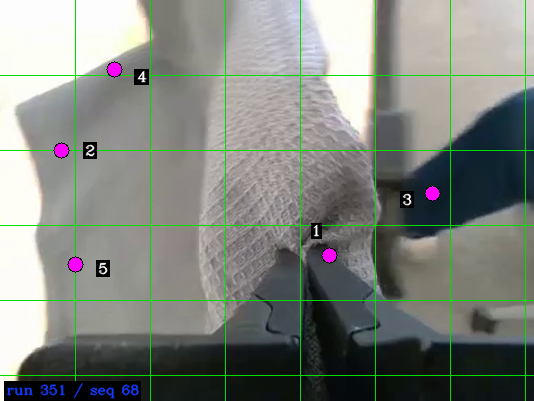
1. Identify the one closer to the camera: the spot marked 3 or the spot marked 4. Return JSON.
{"answer": "spot marked 4"}
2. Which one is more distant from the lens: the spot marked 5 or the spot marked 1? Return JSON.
{"answer": "spot marked 5"}
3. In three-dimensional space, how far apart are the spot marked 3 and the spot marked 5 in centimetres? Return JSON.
{"answer_cm": 69.5}
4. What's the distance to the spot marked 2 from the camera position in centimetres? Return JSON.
{"answer_cm": 31.8}
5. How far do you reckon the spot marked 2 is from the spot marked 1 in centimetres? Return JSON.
{"answer_cm": 30.3}
